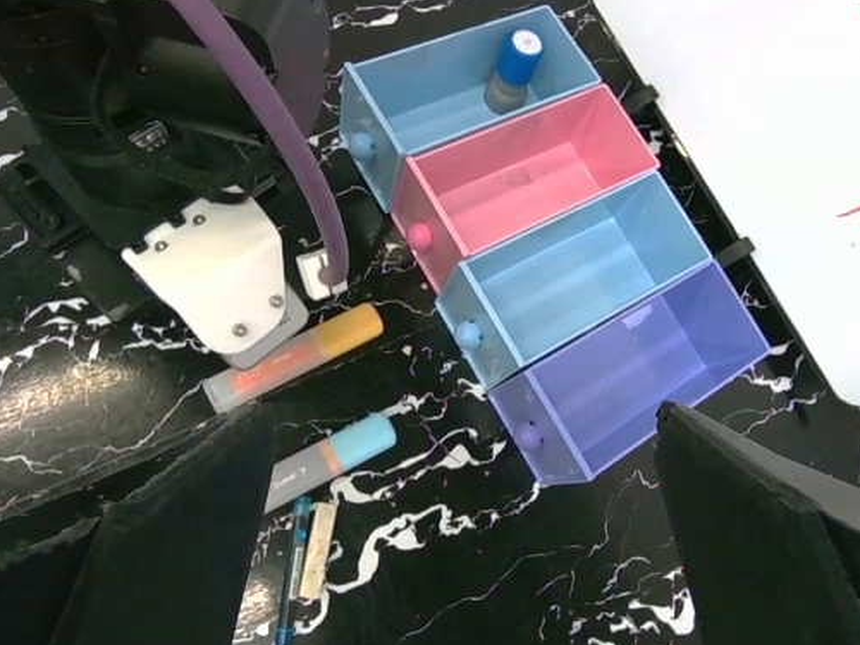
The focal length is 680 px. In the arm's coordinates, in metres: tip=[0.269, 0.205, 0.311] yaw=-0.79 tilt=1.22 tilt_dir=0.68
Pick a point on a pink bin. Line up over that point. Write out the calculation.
Pink bin: pixel (482, 190)
Going straight down, the gripper lands at: (341, 514)
Error right in the image ≈ 0.092 m
Error up in the image ≈ 0.238 m
Image right, in the arm's axes = (cos(yaw), sin(yaw)) = (cos(-0.79), sin(-0.79)) = (0.704, -0.710)
Image up, in the arm's axes = (-sin(yaw), cos(yaw)) = (0.710, 0.704)
Move = error right · image right + error up · image up = 0.092 · (0.704, -0.710) + 0.238 · (0.710, 0.704) = (0.234, 0.102) m
Goal = tip + move = (0.269, 0.205) + (0.234, 0.102) = (0.503, 0.307) m
Distance to move = √(0.234² + 0.102²) = 0.255 m
Lined up to begin with (within 0.02 m)? 0.255 ≥ 0.02, so no
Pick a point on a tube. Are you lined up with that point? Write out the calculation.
Tube: pixel (276, 109)
Going straight down, the gripper lands at: (341, 514)
Error right in the image ≈ -0.048 m
Error up in the image ≈ 0.097 m
Image right, in the arm's axes = (cos(yaw), sin(yaw)) = (cos(-0.79), sin(-0.79)) = (0.704, -0.710)
Image up, in the arm's axes = (-sin(yaw), cos(yaw)) = (0.710, 0.704)
Move = error right · image right + error up · image up = -0.048 · (0.704, -0.710) + 0.097 · (0.710, 0.704) = (0.035, 0.102) m
Goal = tip + move = (0.269, 0.205) + (0.035, 0.102) = (0.304, 0.307) m
Distance to move = √(0.035² + 0.102²) = 0.108 m
Lined up (within 0.02 m)? 0.108 ≥ 0.02, so no
